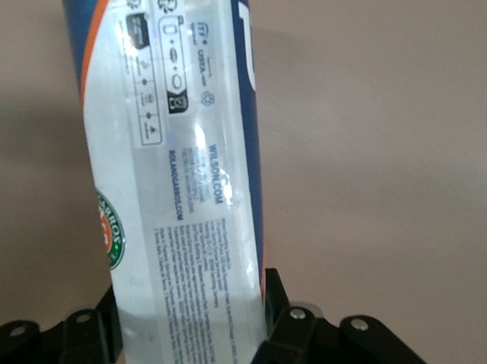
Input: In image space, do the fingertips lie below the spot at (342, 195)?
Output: Yes
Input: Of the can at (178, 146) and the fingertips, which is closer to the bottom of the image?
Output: The fingertips
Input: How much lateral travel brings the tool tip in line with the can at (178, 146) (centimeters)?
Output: 0.3 cm to the left
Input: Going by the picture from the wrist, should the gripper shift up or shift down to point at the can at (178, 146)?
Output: Up
